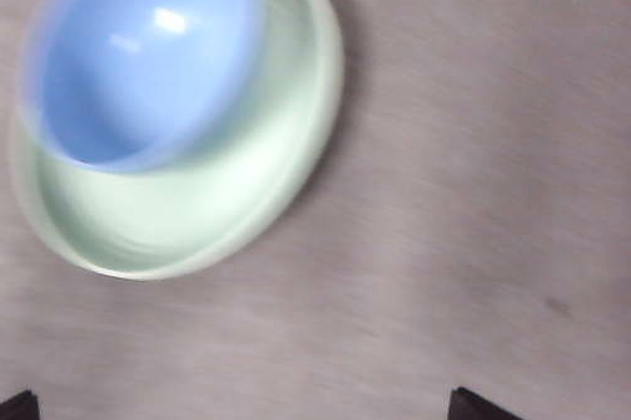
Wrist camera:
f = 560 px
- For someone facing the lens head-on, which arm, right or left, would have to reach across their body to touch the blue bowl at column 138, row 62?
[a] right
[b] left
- b
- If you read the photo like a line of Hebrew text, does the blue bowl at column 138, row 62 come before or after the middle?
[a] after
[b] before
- a
